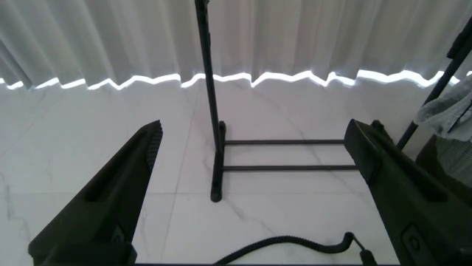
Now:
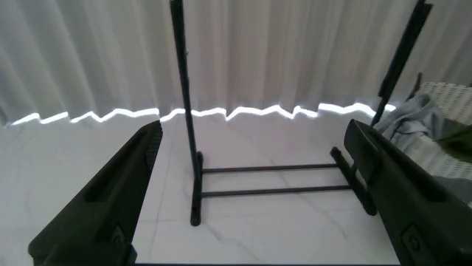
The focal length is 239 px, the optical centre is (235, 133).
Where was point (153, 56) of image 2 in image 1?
[171, 14]
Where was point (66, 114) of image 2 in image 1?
[83, 81]
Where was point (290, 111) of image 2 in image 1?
[324, 78]
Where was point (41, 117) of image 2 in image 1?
[61, 83]
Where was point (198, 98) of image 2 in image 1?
[221, 62]
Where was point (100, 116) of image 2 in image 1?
[118, 83]
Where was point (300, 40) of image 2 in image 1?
out of view
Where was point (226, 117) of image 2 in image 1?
[251, 83]
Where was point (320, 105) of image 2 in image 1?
[359, 72]
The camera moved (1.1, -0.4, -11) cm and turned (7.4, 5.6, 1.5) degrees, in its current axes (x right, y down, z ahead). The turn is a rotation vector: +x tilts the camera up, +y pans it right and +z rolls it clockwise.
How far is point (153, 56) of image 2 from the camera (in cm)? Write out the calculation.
In image 1: (171, 14)
Lens distortion: small
Corrected for the turn = (171, 14) rotated by (-7.4, -5.6, -1.5) degrees = (147, 49)
Disparity in y = 49 − 56 = -7 px, too small to triangulate
Depth ≈ 132.6 cm
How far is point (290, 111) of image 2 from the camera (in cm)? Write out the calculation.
In image 1: (324, 78)
Lens distortion: small
Corrected for the turn = (324, 78) rotated by (-7.4, -5.6, -1.5) degrees = (296, 109)
Disparity in x = 296 − 290 = 6 px, too small to triangulate
Depth ≈ 155.2 cm
